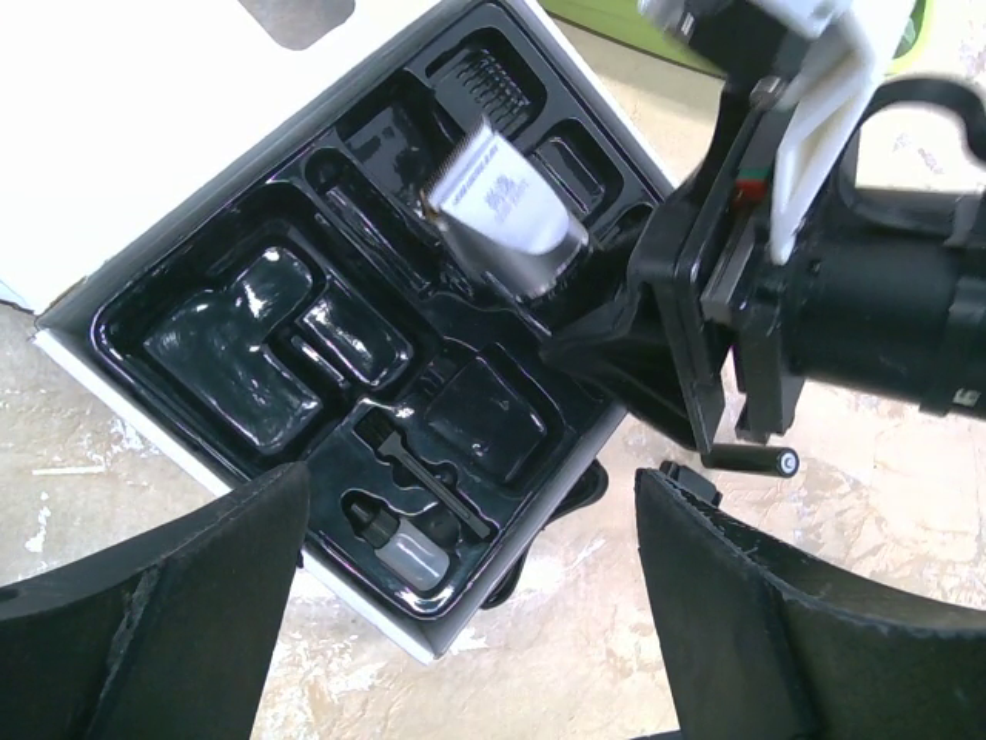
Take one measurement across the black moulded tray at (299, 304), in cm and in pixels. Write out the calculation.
Real size ≈ 20.9 cm
Edges: (263, 150), (590, 462)
Size in pixels = √((590 − 263)² + (462 − 150)²) = 452 px
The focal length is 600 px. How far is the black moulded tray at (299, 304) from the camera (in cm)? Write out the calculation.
Depth = focal length × real size / size in pixels = 600 × 20.9 / 452 = 27.7 cm
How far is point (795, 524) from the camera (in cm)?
43.7
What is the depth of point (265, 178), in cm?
25.7
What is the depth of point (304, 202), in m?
0.27
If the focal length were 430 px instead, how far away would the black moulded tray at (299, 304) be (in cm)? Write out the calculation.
Depth = focal length × real size / size in pixels = 430 × 20.9 / 452 = 19.9 cm
